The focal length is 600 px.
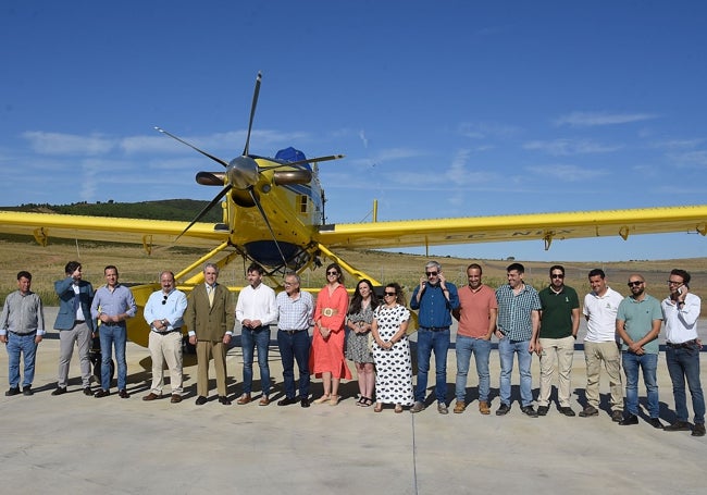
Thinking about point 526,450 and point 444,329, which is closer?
point 526,450

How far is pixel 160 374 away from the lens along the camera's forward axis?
7039 mm

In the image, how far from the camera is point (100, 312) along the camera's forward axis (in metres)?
7.07

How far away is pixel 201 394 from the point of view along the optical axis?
6824 mm

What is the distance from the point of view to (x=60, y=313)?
7.22 meters

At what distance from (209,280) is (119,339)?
1333 mm

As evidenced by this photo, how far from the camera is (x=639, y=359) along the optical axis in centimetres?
597

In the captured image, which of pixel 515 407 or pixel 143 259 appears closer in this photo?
pixel 515 407

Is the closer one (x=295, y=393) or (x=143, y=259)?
(x=295, y=393)

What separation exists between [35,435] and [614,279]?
134ft

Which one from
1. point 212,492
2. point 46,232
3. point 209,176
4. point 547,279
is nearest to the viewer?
point 212,492

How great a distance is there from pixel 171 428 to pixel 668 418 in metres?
5.05

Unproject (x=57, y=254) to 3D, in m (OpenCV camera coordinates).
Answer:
(-29.92, 0.66, 60.34)

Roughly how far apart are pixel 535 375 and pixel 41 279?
35349 millimetres

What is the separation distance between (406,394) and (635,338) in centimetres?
239

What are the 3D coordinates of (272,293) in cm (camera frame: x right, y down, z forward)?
(-93, 52, 684)

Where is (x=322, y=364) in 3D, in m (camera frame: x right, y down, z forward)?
(-0.36, 1.35, 6.88)

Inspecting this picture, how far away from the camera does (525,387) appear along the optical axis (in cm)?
635

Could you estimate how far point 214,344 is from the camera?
22.7 feet

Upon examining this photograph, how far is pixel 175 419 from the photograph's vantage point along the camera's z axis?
19.9ft

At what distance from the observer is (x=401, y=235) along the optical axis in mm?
12508

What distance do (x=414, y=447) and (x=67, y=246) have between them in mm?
77629

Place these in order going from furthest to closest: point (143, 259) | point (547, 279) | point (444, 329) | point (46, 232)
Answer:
point (143, 259) > point (547, 279) > point (46, 232) > point (444, 329)
